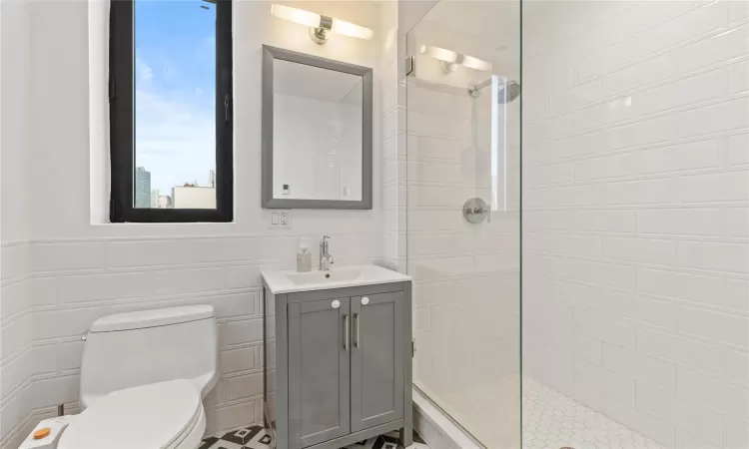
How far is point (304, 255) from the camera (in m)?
1.70
